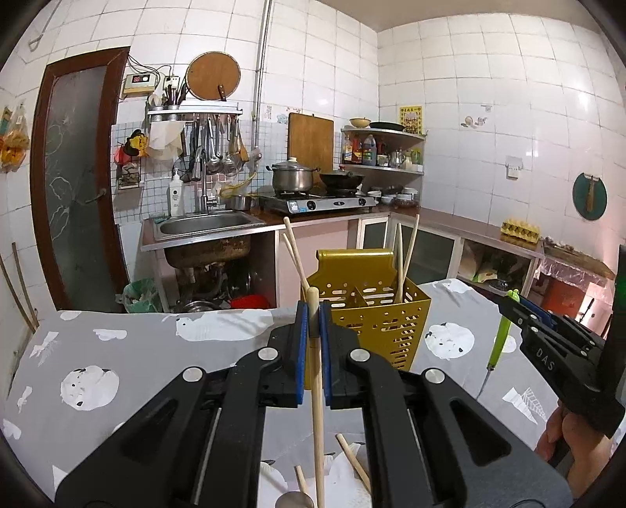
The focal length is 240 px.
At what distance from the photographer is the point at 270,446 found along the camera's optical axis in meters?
0.19

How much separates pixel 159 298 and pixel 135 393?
991mm

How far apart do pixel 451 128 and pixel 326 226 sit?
141.5cm

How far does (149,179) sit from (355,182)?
131.0cm

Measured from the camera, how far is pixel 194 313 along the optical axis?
0.41m

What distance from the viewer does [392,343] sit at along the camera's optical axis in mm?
270

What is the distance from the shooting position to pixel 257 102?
1.38 meters

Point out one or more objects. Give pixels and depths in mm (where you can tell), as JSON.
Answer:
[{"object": "metal spoon bowl", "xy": [294, 500]}, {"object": "wooden chopstick", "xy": [317, 410]}, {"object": "yellow perforated utensil holder", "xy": [376, 313], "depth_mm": 251}, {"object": "grey patterned tablecloth", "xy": [117, 360]}]

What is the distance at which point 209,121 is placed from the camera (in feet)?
3.89

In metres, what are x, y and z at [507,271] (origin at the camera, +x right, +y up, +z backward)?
(1.300, -0.151, -1.229)

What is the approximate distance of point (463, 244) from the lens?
4.089 feet

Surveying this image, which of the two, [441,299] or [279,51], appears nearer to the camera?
[441,299]

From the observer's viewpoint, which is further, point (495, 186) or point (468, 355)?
point (495, 186)

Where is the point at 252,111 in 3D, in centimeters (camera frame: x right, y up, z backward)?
(-40.1, 92.2, -139.7)

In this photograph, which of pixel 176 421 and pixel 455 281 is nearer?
pixel 176 421

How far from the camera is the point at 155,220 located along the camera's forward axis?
1127 millimetres

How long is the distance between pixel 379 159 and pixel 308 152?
62.4cm

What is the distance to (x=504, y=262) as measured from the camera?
1.29 m
